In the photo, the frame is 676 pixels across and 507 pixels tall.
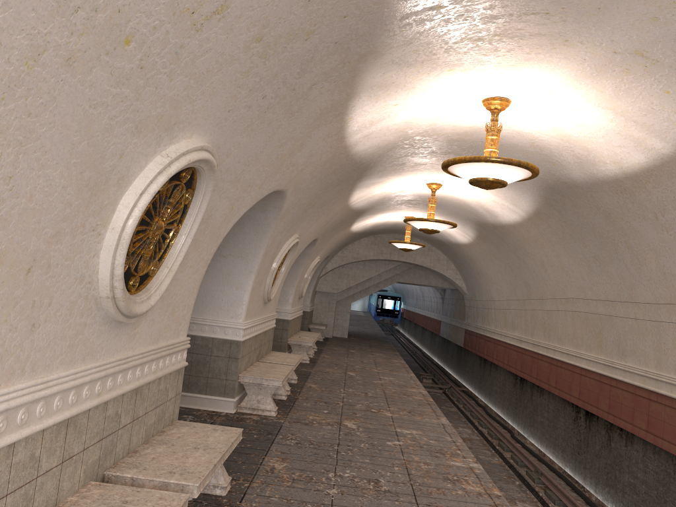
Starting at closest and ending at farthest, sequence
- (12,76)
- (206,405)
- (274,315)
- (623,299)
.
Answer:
(12,76)
(206,405)
(623,299)
(274,315)

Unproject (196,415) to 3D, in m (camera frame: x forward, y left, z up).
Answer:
(7.53, 1.82, -2.08)

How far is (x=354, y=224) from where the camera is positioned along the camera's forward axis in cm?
1506

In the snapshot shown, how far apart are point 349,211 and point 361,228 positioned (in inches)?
187

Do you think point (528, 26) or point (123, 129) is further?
point (528, 26)

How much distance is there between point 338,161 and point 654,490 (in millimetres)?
5996

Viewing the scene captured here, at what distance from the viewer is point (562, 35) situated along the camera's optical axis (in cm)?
462

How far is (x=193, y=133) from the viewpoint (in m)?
3.46

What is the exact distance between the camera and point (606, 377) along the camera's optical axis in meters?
9.31

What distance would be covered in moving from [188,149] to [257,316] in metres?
5.97

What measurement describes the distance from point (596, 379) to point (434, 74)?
21.8 feet

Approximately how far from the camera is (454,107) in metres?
6.46

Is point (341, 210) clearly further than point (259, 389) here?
Yes

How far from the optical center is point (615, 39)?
450 centimetres

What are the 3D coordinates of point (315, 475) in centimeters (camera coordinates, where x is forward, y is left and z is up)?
(569, 22, -216)

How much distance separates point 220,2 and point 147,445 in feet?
10.5

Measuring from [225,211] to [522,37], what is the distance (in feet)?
9.31

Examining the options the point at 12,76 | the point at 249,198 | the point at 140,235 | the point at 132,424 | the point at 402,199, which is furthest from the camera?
the point at 402,199

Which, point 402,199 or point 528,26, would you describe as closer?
point 528,26

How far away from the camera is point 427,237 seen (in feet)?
63.2

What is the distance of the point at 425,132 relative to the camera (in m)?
7.42

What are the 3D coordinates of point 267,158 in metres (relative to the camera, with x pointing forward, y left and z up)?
(5.12, 0.62, 0.83)

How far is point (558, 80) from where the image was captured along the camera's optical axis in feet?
17.9
